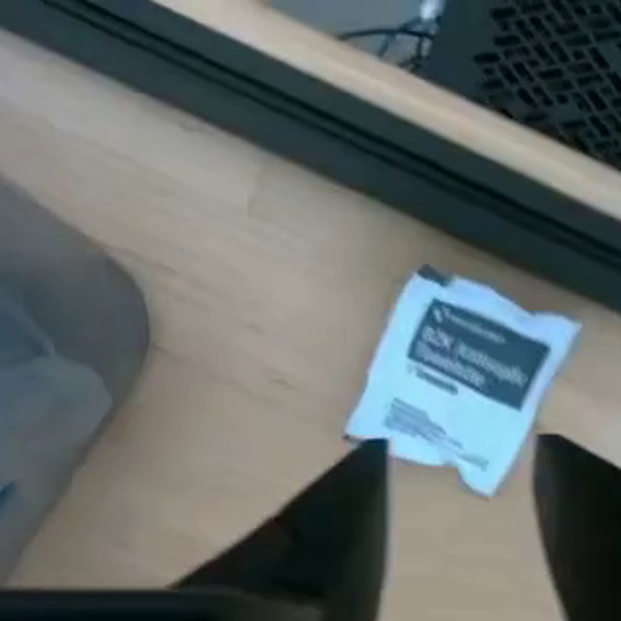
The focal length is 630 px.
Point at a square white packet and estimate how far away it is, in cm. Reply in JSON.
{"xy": [470, 352], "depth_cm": 17.6}
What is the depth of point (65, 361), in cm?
17.8
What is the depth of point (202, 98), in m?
0.165
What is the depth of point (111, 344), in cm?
17.8
